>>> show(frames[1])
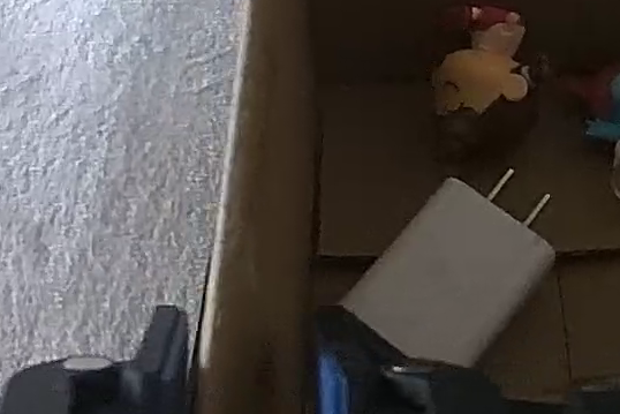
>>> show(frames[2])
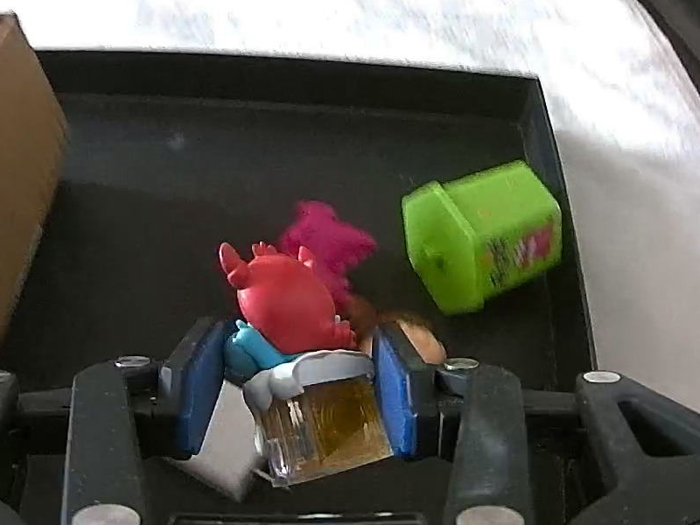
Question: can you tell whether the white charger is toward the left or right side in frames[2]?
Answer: Left.

